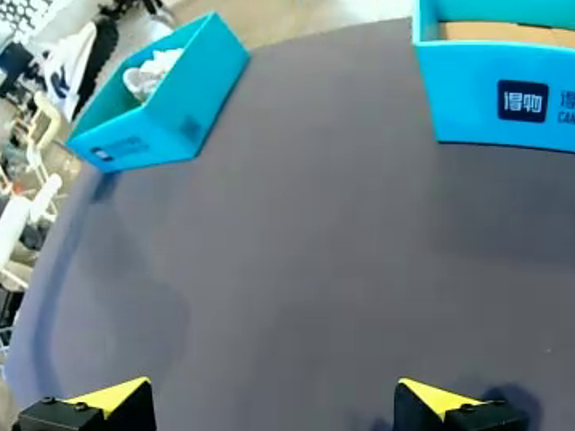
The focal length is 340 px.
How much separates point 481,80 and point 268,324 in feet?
1.133

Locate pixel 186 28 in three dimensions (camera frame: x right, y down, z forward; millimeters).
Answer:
(-218, -430, 652)

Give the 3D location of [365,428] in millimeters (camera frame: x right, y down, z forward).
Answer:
(74, 192, 257)

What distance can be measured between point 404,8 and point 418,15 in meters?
2.303

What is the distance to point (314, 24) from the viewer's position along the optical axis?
7.720ft

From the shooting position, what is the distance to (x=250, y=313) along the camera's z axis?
378mm

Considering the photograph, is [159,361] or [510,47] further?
[159,361]

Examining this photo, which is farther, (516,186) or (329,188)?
(329,188)

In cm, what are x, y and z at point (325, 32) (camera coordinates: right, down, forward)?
(8.1, -38.1, 62.3)

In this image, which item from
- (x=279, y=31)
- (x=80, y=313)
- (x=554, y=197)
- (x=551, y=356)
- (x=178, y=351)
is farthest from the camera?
(x=279, y=31)

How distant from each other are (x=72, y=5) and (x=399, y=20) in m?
7.452

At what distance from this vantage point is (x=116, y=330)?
475 mm

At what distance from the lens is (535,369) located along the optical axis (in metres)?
0.213

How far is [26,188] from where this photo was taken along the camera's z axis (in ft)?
12.829

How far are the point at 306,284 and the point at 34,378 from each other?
695 millimetres

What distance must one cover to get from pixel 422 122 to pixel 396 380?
31.2 centimetres

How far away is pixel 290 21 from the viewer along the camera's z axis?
2562mm

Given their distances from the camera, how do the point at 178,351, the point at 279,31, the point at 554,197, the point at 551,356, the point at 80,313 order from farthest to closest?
1. the point at 279,31
2. the point at 80,313
3. the point at 178,351
4. the point at 554,197
5. the point at 551,356

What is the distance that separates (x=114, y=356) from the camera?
0.450m

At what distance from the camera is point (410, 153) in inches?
15.30

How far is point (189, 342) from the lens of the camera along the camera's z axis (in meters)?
0.397

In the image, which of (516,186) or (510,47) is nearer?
(510,47)

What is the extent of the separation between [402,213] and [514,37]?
0.381 metres
